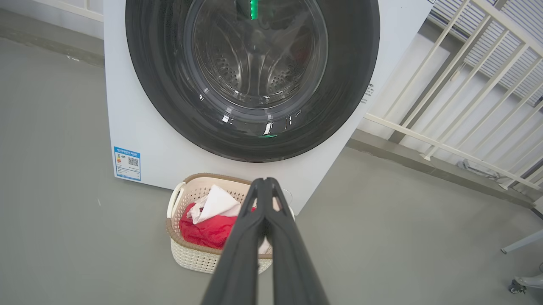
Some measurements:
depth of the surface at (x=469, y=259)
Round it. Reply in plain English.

The surface at (x=469, y=259) lies at roughly 96 cm from the camera.

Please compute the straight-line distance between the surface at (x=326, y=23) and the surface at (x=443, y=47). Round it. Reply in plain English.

Straight-line distance, the surface at (x=326, y=23) to the surface at (x=443, y=47): 159 cm.

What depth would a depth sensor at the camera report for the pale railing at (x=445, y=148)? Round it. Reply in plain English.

The image puts the pale railing at (x=445, y=148) at a depth of 172 cm.

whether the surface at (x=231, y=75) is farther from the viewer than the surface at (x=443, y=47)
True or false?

false

